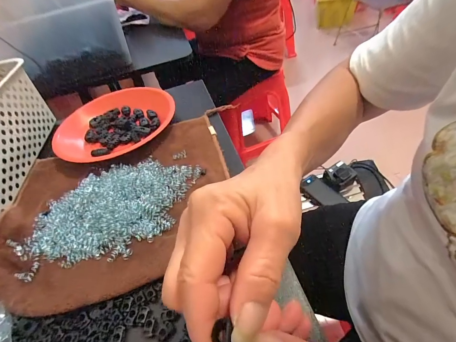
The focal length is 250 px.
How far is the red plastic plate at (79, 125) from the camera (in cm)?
43.5
